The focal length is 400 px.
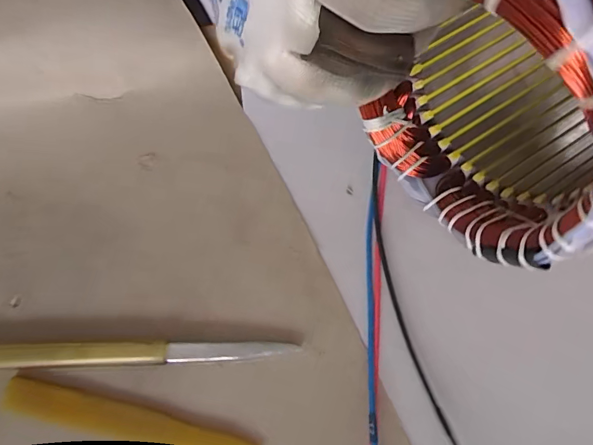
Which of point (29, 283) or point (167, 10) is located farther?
point (167, 10)

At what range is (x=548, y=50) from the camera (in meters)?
0.111

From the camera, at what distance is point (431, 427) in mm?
193

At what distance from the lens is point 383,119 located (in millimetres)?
221

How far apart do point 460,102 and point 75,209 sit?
0.750 feet

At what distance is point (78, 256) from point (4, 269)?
0.142ft

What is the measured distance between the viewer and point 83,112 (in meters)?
0.256

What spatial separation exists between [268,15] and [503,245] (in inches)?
5.36

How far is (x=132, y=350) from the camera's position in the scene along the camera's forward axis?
20.2 cm

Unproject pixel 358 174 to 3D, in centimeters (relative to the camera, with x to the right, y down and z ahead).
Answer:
(3.8, -2.9, 24.6)

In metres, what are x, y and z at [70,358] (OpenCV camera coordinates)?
(-0.114, 0.069, 0.203)

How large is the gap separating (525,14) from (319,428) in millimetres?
188

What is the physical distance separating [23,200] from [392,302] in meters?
0.227

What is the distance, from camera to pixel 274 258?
0.231 metres

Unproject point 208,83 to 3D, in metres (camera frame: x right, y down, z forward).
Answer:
(-0.058, -0.091, 0.263)

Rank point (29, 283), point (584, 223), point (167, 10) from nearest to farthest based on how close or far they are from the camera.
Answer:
point (584, 223) → point (29, 283) → point (167, 10)

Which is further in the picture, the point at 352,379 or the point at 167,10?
the point at 167,10

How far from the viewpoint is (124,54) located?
0.814 feet

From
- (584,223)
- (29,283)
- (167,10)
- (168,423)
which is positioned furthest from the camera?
(167,10)

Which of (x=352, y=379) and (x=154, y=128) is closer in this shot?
(x=352, y=379)

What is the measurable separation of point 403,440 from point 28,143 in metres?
0.273

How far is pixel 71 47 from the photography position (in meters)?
0.236

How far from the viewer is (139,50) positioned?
0.250 meters
